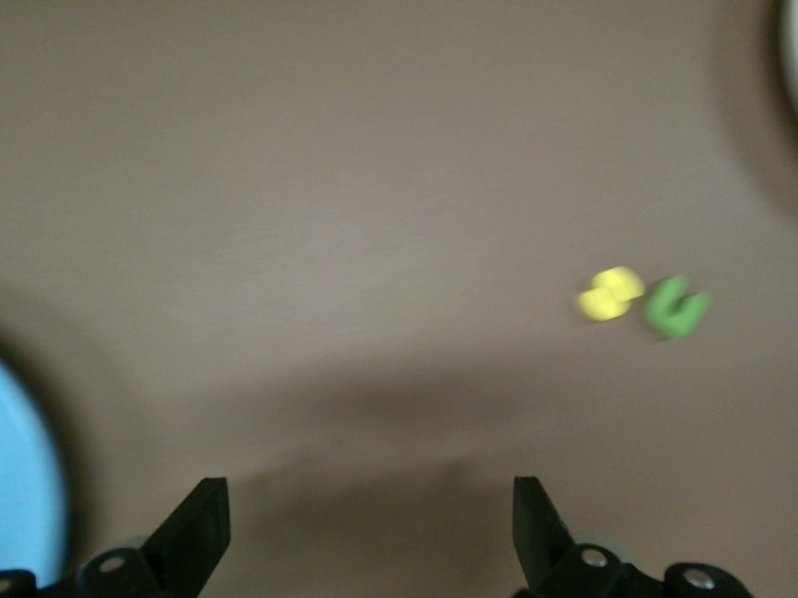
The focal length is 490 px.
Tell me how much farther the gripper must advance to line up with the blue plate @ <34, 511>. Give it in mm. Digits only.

31

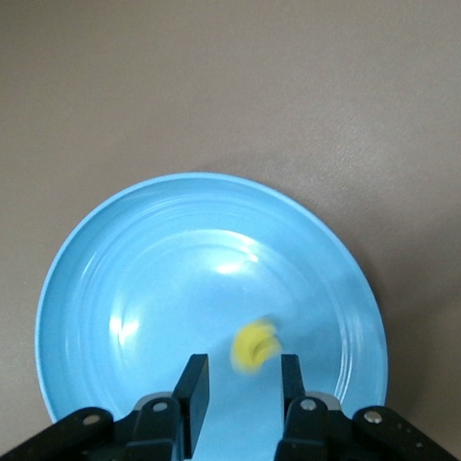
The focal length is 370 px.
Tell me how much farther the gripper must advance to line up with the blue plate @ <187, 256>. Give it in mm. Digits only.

56

